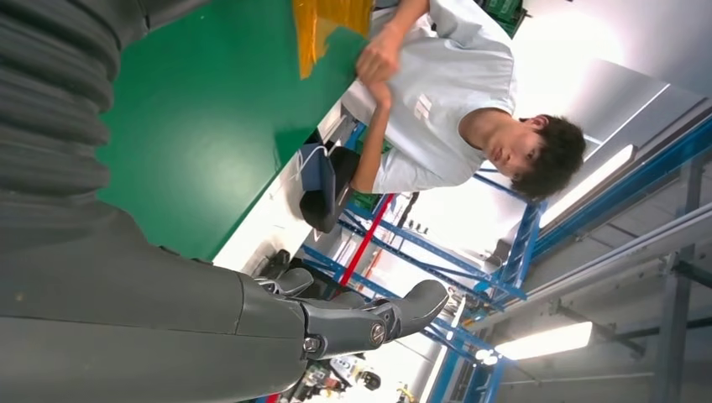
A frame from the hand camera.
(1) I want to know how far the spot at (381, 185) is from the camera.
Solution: Approximately 118.4 cm
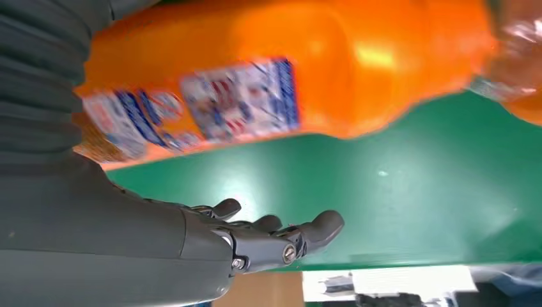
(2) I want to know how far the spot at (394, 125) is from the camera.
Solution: Approximately 25.0 cm
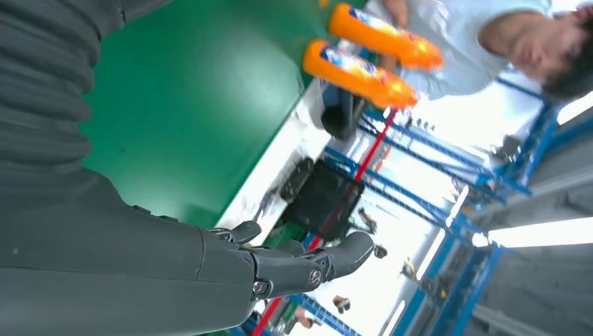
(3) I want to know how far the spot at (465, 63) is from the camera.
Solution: Approximately 89.0 cm
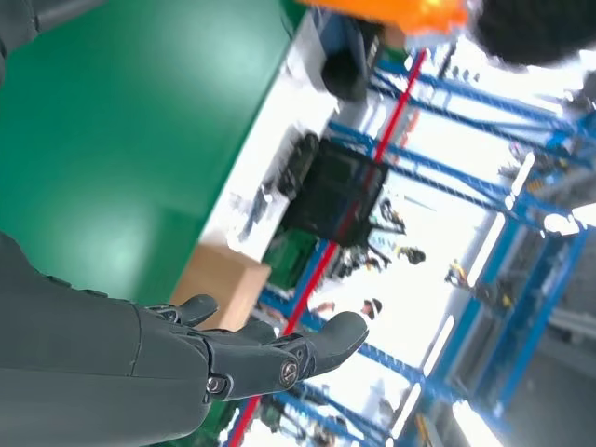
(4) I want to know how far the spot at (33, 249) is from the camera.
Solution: Approximately 39.5 cm
